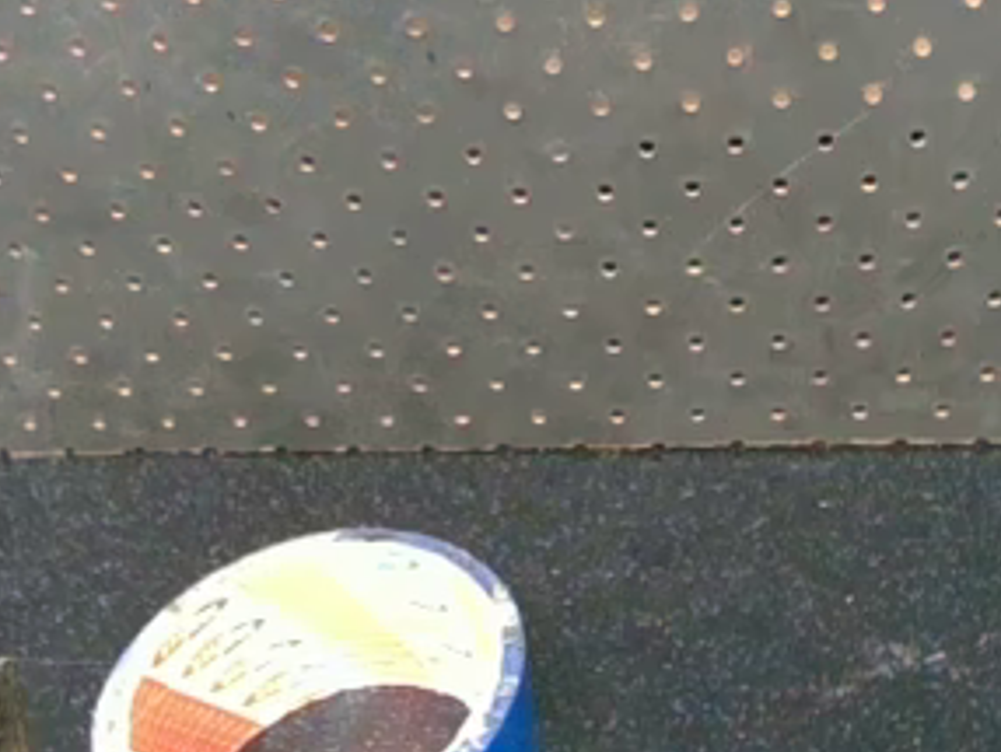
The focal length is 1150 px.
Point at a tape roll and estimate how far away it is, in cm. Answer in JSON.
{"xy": [316, 736], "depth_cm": 28.8}
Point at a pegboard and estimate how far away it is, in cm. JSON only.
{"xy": [852, 61], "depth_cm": 31.2}
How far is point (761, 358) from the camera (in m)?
0.357
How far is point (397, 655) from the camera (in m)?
0.287
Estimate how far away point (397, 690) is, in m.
0.292
